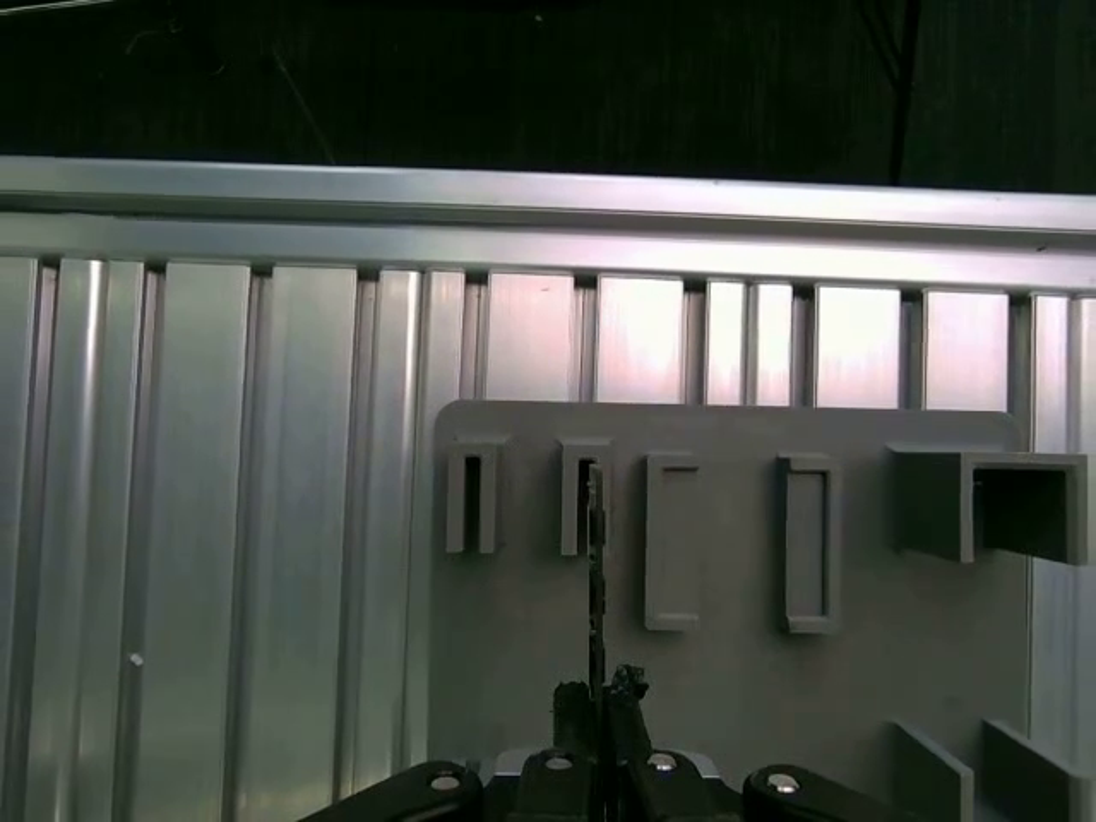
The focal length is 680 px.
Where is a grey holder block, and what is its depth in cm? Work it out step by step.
Pixel: (809, 475)
Edges: (810, 454), (810, 632)
Size in pixels = 632 - 454 = 178 px
True size ≈ 5.9 cm
Distance = focal length * true size / size in pixels = 680 * 5.9 / 178 = 22.5 cm
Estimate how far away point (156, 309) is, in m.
0.25
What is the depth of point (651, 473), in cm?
22.6
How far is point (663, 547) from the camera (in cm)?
22.6
